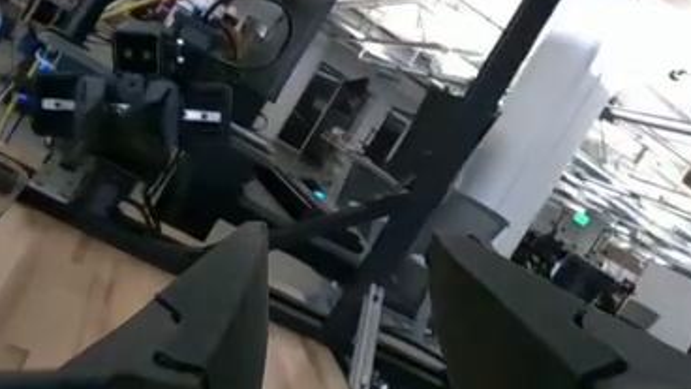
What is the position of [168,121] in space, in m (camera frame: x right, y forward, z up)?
(-0.159, 0.531, 0.066)

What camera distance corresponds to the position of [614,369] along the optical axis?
0.211 ft

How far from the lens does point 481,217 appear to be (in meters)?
1.286

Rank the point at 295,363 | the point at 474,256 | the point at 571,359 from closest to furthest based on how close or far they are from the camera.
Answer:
the point at 571,359 → the point at 474,256 → the point at 295,363

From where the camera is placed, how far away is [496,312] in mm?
82

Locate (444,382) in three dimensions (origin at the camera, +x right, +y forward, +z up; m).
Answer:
(0.096, 0.625, -0.184)

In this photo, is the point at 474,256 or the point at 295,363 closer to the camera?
the point at 474,256

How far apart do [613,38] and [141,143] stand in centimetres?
138.1

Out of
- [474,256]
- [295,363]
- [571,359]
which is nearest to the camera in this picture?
[571,359]

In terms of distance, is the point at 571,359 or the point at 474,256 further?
the point at 474,256

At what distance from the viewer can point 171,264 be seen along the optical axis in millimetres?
554

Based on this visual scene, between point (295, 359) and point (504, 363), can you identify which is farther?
point (295, 359)

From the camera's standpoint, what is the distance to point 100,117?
1.709ft

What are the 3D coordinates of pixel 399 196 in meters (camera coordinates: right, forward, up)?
(0.049, 0.573, -0.001)

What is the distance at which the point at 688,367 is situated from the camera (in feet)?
0.216

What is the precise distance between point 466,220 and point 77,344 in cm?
98.2

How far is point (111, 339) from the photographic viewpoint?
0.216 ft

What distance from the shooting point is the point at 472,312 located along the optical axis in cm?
8.9

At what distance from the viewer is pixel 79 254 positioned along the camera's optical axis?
1.595ft

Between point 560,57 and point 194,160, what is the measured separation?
121.7cm

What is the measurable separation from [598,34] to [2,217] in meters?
1.490

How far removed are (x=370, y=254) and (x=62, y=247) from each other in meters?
0.272
